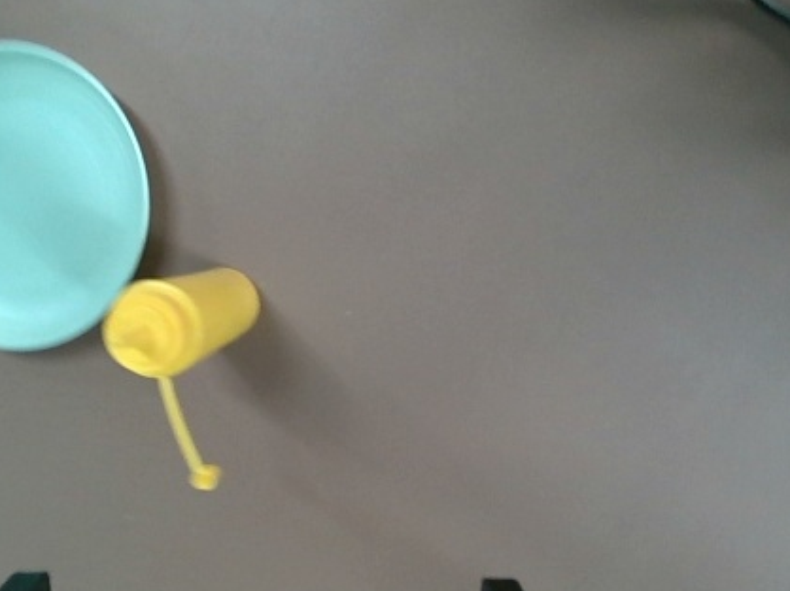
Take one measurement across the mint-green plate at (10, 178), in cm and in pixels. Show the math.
True size: about 20.0 cm
Edge pixels: (11, 42), (11, 348)
Apparent size = 348 - 42 = 306 px
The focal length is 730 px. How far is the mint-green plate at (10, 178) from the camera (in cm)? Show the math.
Distance = focal length * true size / apparent size = 730 * 20.0 / 306 = 47.7 cm
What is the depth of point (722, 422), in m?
0.450
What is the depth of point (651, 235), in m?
0.442
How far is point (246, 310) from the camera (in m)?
0.455
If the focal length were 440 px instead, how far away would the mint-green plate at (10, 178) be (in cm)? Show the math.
Distance = focal length * true size / apparent size = 440 * 20.0 / 306 = 28.8 cm
